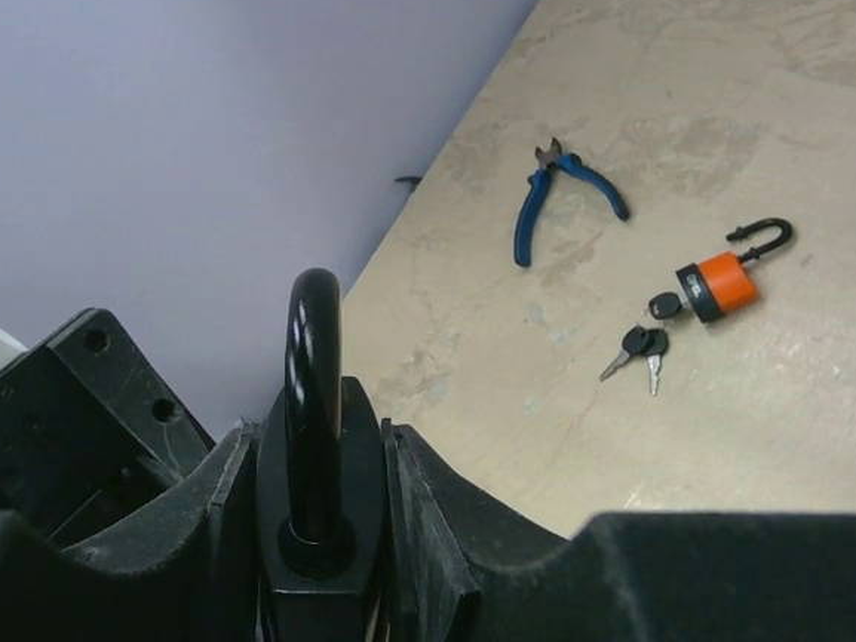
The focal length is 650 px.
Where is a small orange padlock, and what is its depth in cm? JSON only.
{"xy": [720, 289], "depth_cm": 47.2}
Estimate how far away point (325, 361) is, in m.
0.10
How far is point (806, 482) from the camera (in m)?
0.40
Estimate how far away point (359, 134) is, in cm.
83.5
